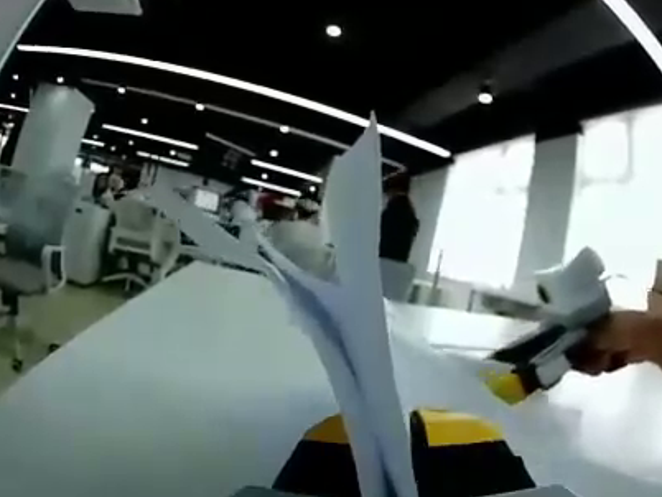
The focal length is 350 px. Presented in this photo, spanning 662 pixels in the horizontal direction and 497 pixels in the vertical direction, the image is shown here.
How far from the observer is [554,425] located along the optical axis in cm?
25.7

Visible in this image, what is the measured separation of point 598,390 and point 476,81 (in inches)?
133.72

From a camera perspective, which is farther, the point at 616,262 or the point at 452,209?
the point at 452,209

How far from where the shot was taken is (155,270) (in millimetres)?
3066

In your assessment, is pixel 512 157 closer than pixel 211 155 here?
No

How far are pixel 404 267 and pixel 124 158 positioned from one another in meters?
6.167

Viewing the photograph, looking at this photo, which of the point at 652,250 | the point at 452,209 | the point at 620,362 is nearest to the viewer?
the point at 620,362

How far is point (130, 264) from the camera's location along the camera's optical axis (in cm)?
304.6

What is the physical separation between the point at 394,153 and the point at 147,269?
4.300 m

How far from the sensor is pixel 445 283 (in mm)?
4375

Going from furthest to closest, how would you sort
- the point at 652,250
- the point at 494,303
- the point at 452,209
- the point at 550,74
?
the point at 452,209 > the point at 494,303 > the point at 550,74 > the point at 652,250

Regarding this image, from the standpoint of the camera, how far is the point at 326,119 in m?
4.954

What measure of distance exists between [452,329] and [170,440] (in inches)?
29.50

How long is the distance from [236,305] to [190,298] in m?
0.083

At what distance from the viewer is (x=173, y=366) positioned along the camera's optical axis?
0.871 ft

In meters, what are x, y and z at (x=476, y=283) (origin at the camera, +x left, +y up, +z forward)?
(-1.682, -0.419, 3.773)

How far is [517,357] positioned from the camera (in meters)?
0.366

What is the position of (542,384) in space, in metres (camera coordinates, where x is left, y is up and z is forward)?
(-0.207, -0.140, 0.283)

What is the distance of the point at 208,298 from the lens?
0.577 m

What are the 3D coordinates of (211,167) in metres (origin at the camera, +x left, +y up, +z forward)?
(1.062, 0.695, 2.861)

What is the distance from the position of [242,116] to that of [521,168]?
13.949 feet

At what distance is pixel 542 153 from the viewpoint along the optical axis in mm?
3185

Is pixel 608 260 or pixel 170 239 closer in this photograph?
pixel 608 260
